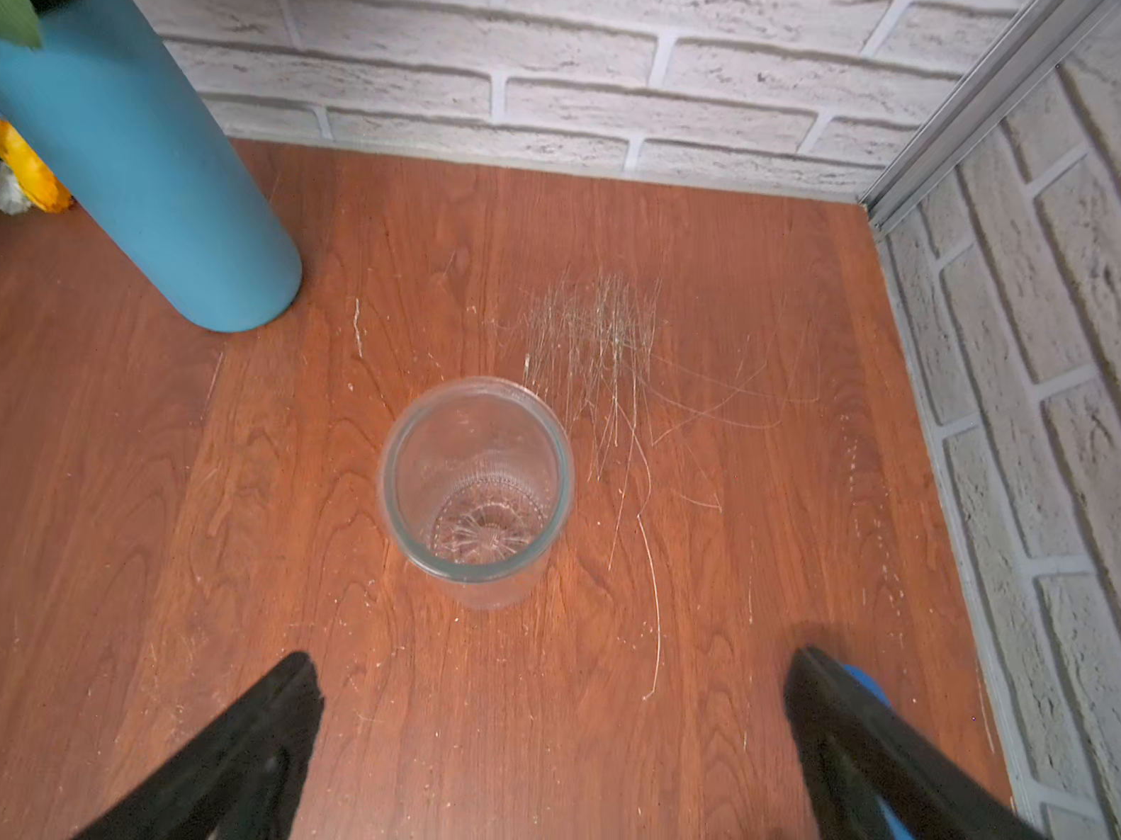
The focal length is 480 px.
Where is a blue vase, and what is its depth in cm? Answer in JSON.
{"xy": [99, 100], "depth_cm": 22.6}
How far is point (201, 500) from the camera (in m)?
0.342
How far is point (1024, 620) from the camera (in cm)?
37.8
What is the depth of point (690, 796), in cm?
30.7
